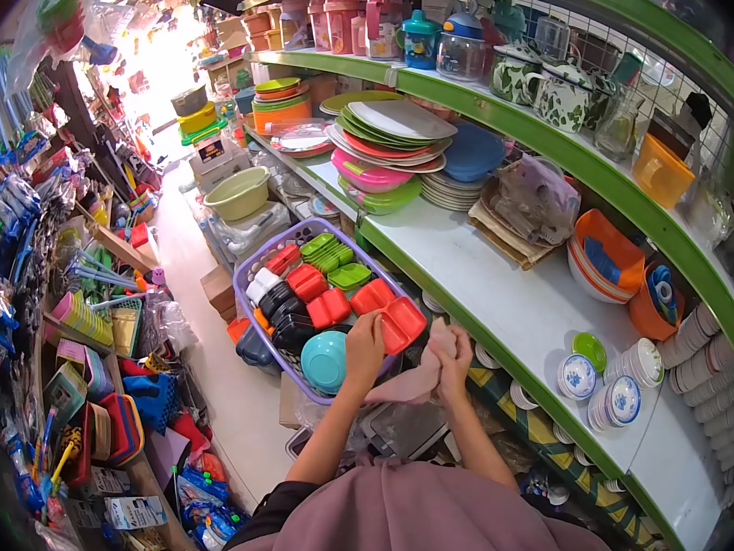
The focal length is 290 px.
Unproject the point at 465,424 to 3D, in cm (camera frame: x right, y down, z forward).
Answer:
(16.1, 24.2, 40.0)

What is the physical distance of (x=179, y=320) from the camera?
1.45 m

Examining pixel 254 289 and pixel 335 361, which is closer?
pixel 335 361

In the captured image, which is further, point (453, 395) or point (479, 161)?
point (479, 161)

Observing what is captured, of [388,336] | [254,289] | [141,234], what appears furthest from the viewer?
[141,234]

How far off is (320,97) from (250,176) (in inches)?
16.30

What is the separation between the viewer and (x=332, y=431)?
0.39m

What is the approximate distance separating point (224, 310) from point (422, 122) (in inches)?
57.08

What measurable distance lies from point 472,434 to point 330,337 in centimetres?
37.8

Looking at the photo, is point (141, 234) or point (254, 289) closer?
point (254, 289)

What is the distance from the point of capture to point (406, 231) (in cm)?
66.4

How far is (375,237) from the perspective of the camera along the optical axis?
2.241ft

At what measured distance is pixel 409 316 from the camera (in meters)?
0.52

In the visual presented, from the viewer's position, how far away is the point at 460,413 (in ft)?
1.35

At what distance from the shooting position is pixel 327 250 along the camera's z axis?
2.421ft

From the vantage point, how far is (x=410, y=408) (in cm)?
72.7

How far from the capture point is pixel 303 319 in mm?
643

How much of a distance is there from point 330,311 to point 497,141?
0.57m

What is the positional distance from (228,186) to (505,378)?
107.2cm

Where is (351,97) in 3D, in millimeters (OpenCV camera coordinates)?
(-52, -603, 830)

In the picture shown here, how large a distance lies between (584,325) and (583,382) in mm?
161

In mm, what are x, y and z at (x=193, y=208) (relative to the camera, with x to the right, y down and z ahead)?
(-1083, -420, 1506)

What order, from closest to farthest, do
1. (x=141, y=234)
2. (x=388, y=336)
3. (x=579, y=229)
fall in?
(x=388, y=336) < (x=579, y=229) < (x=141, y=234)
